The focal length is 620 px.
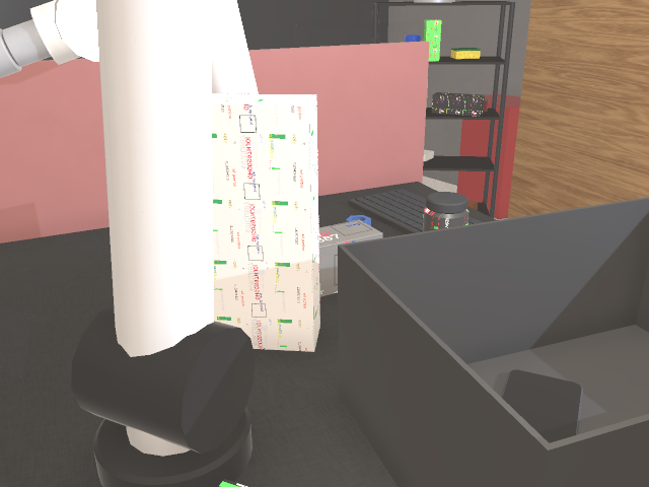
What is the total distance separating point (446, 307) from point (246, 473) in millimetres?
262

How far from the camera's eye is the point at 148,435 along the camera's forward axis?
0.51 meters

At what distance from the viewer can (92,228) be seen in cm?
110.1

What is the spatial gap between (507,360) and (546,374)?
0.145ft

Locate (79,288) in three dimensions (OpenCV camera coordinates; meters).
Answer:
(-0.350, 0.065, 0.885)

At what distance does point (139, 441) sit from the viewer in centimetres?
51.8

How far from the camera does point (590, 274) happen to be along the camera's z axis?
71.1cm

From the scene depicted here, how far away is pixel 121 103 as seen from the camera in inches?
17.05

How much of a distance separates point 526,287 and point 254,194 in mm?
316

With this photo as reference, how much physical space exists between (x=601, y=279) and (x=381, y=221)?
45.9cm

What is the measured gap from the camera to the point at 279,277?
692mm

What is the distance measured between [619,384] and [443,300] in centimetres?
20.8

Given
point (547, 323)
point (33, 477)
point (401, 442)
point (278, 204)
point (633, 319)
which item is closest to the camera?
point (401, 442)

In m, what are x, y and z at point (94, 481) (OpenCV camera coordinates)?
(-0.200, 0.207, 0.538)

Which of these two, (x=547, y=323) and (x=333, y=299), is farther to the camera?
(x=333, y=299)

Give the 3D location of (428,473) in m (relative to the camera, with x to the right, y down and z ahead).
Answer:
(0.078, 0.173, 0.467)

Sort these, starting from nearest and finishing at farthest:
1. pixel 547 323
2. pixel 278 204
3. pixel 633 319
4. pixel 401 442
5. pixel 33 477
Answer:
pixel 401 442 → pixel 33 477 → pixel 278 204 → pixel 547 323 → pixel 633 319

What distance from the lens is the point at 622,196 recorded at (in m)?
1.20

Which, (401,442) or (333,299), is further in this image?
(333,299)

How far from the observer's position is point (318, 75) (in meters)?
1.18

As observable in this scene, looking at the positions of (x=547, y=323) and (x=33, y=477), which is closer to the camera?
(x=33, y=477)

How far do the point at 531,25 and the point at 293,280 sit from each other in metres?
0.96

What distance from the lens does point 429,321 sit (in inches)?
25.64
